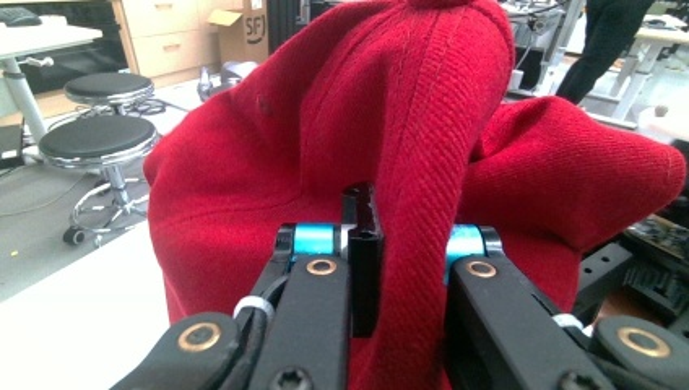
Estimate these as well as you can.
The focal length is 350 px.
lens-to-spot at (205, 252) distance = 124 millimetres
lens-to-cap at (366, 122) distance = 100 millimetres
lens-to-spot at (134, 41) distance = 2462 millimetres
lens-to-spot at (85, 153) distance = 1024 millimetres
